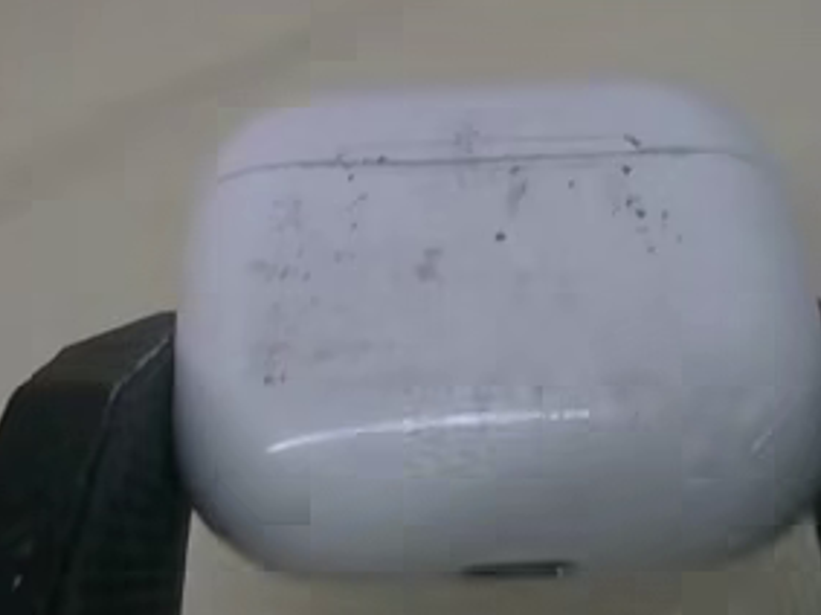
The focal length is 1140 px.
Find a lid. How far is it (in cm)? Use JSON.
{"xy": [494, 126], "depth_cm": 9.7}
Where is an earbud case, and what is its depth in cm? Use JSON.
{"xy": [506, 308], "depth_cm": 8.5}
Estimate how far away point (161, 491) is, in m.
0.08
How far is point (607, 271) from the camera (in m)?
0.09
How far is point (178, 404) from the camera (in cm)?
8.7
